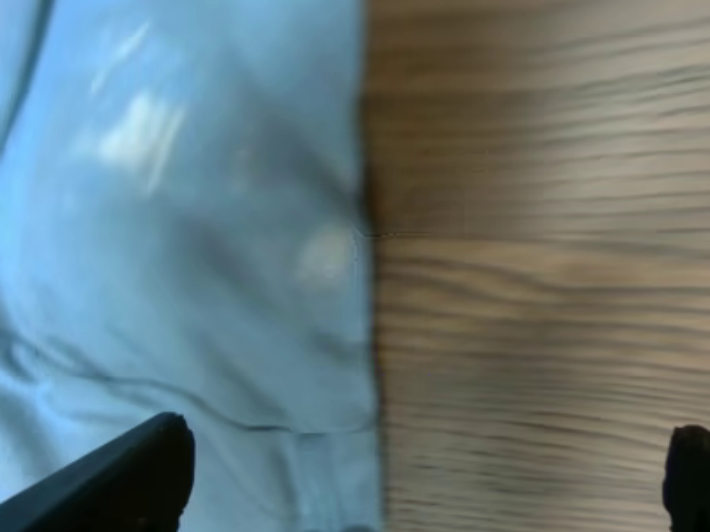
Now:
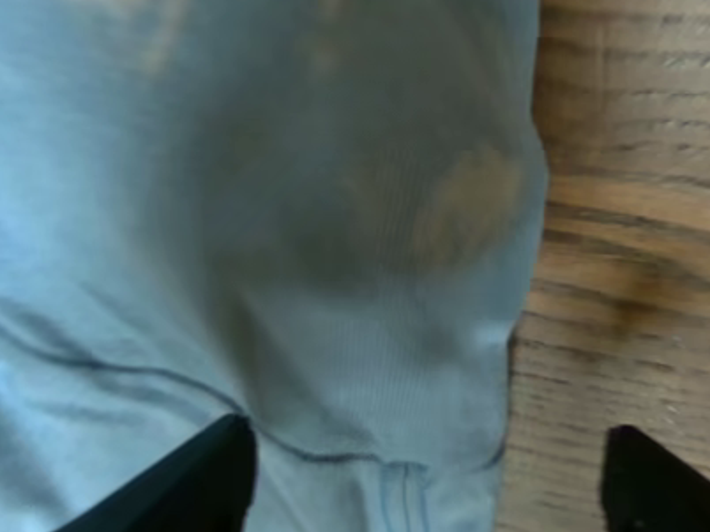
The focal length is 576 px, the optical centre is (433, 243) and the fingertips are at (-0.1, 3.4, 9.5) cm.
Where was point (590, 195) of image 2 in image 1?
[412, 248]
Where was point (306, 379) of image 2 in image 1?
[243, 377]
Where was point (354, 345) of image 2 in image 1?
[270, 357]
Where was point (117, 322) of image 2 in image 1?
[123, 349]
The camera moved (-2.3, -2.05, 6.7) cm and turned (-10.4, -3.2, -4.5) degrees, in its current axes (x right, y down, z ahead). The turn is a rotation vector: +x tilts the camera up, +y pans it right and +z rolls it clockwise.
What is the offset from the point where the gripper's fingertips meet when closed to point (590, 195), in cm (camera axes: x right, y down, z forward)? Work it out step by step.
Match in image 1: (412, 248)
Lens distortion: small
With the camera's turn undone = (412, 248) rotated by (10.4, 3.2, 4.5) degrees = (448, 142)
Disparity in x = 448 − 590 = -142 px
Pixels from centre = 448 − 433 = 15 px
Depth = (focal length × move right − pixels from centre × move ahead) ÷ disparity = (576 × (-2.3) − 15 × 6.7) ÷ (-142) = (-1324.8 − 100.5) ÷ (-142) = -1425.3 ÷ (-142) = 10.0 cm
Right of the camera = (x − centre x) × depth ÷ focal length = (590 − 433) × 10.0 ÷ 576 = 2.7 cm
Down from the camera = (y − centre y) × depth ÷ focal length = (195 − 243) × 10.0 ÷ 576 = -0.8 cm
From the fingertips = (right, down, depth) − fingertips = (2.7, -0.8, 10.0) − (-0.1, 3.4, 9.5) = (2.8, -4.2, 0.5) cm
Would the fingertips close on that exact spot? no
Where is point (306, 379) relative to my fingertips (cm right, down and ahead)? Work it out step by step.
Match in image 1: (243, 377)
Lens distortion: small
With the camera's turn undone = (243, 377) rotated by (10.4, 3.2, 4.5) degrees = (276, 256)
Disparity in y = 256 − 379 = -123 px
Pixels from centre = 256 − 243 = 13 px
Depth = (focal length × move down − pixels from centre × move ahead) ÷ disparity = (576 × (-2.05) − 13 × 6.7) ÷ (-123) = (-1180.8 − 87.1) ÷ (-123) = -1267.9 ÷ (-123) = 10.3 cm
Right of the camera = (x − centre x) × depth ÷ focal length = (306 − 433) × 10.3 ÷ 576 = -2.3 cm
Down from the camera = (y − centre y) × depth ÷ focal length = (379 − 243) × 10.3 ÷ 576 = 2.4 cm
From the fingertips = (right, down, depth) − fingertips = (-2.3, 2.4, 10.3) − (-0.1, 3.4, 9.5) = (-2.2, -1.0, 0.8) cm
Would the fingertips close on that exact spot? maybe
